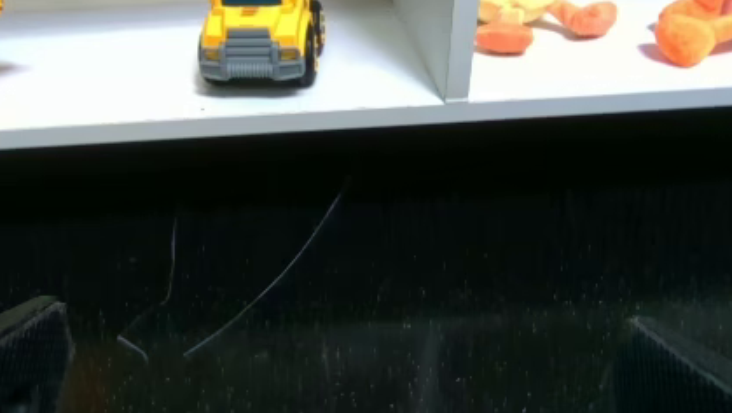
Depth reading at the spot at [556, 137]? Roughly is fine. Spell it out.

forty-six centimetres

Not the pixel distance, the real one: how far is the spot at [200, 391] from the spot at [636, 63]? Roughly is fine. Spell it out.

thirty centimetres

Quick one: depth of the spot at [346, 235]? Roughly is fine. Spell it out.

thirty-six centimetres

Please determine how far apart the spot at [582, 373] and the spot at [556, 137] are. Roughly is fine. Spell it out.

twenty-two centimetres

Compute the depth of the spot at [636, 63] in camera coordinates. Roughly is fine. Spell it out.

thirty-four centimetres

What is the distance between the camera and the spot at [261, 132]? Roughly is fine. Spell it out.

thirty centimetres

